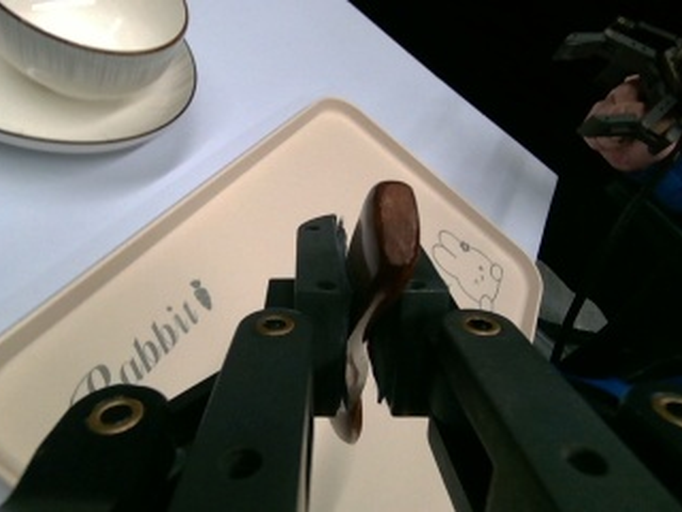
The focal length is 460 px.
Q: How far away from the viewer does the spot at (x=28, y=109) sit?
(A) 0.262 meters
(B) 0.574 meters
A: (A) 0.262 meters
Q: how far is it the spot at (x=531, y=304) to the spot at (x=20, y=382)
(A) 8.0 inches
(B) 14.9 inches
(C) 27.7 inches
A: (B) 14.9 inches
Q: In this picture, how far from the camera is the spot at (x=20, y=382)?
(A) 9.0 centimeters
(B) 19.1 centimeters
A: (B) 19.1 centimeters
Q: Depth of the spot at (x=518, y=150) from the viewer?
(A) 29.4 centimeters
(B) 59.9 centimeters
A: (B) 59.9 centimeters
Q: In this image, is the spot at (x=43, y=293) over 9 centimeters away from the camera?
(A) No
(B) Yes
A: (B) Yes
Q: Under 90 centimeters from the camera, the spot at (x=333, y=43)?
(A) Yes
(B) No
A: (A) Yes
